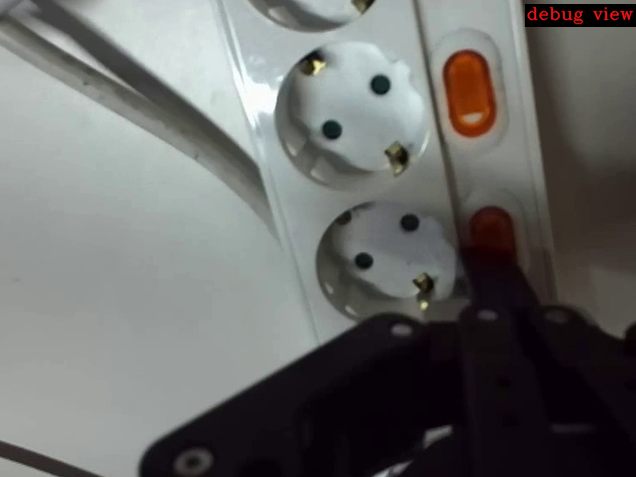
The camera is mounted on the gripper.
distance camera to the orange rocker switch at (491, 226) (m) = 0.163
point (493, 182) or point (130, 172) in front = point (493, 182)
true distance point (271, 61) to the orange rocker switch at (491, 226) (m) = 0.072
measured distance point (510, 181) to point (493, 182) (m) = 0.005
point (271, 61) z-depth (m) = 0.155
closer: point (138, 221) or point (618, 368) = point (618, 368)
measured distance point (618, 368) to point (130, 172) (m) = 0.167
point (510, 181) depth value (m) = 0.162
